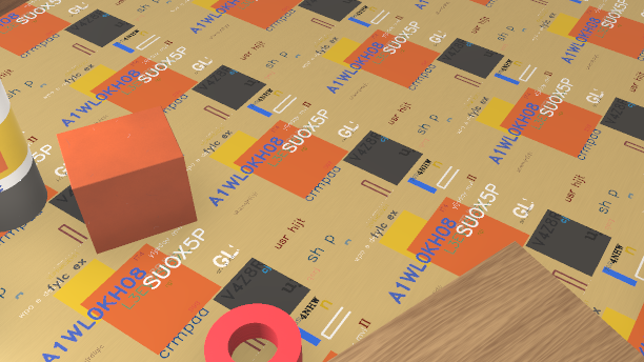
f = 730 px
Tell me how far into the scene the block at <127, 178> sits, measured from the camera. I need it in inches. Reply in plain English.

Depth: 20.2 inches.

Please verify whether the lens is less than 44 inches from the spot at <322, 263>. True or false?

True

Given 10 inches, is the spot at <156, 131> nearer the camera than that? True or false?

False

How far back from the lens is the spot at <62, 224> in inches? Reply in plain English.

Somewhere near 22.5 inches.

